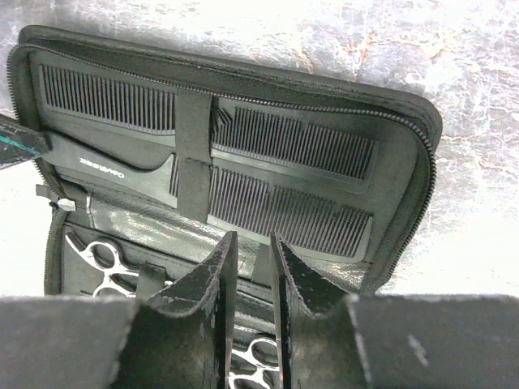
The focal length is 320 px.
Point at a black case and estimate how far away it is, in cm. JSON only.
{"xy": [181, 147], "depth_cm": 16.7}
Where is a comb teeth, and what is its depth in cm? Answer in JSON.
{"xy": [144, 109], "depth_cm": 16.5}
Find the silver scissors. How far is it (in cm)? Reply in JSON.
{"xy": [256, 377], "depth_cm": 20.7}
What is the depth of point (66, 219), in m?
0.219
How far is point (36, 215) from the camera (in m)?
0.236
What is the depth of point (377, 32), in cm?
14.0
